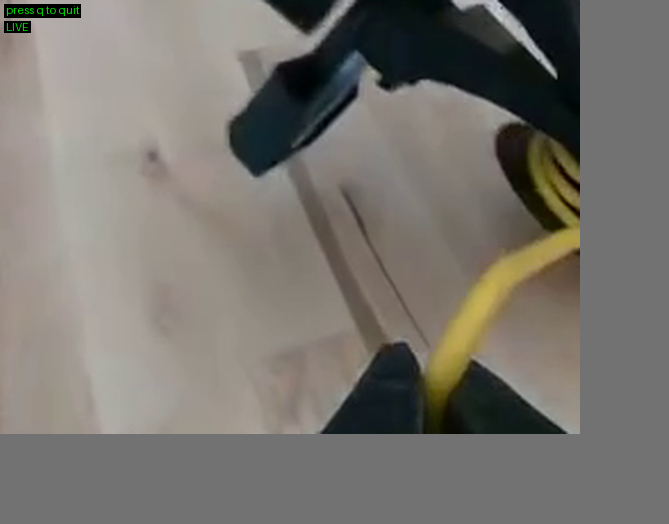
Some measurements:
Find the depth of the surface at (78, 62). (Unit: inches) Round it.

15 inches.

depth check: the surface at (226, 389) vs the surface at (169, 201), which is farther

The surface at (169, 201).

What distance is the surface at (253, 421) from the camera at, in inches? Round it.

9 inches.

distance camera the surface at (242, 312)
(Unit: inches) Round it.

10 inches.

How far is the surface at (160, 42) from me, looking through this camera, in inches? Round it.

15 inches.

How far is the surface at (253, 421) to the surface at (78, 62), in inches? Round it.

8 inches.

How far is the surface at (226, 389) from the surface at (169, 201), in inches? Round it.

4 inches.

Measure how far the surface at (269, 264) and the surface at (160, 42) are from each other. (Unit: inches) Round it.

6 inches.

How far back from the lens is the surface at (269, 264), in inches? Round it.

11 inches.

